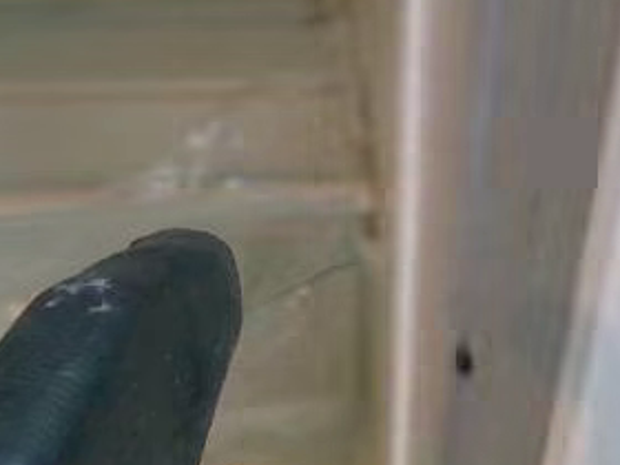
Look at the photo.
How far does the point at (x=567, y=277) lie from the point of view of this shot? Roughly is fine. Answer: approx. 207 millimeters
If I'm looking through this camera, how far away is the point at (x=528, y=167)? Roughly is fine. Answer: approx. 217 millimeters
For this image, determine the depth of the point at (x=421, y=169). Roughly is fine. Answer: approx. 268 millimeters
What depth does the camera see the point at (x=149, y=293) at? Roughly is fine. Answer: approx. 79 millimeters
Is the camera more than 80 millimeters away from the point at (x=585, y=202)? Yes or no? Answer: yes
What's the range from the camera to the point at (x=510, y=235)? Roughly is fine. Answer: approx. 233 millimeters
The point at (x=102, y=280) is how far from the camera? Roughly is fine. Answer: approx. 81 millimeters
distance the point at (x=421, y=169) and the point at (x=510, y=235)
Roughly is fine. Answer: approx. 44 millimeters
